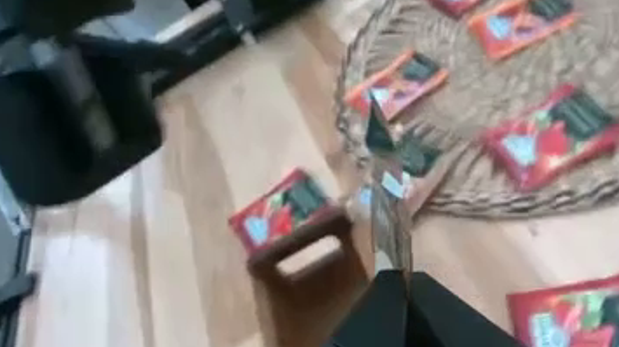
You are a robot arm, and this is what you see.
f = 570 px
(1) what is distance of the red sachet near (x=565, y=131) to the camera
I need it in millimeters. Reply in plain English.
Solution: Along the camera's viewing axis, the red sachet near (x=565, y=131) is 368 mm out.
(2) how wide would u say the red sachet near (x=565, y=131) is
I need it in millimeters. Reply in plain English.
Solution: Edge to edge, the red sachet near (x=565, y=131) spans 73 mm.
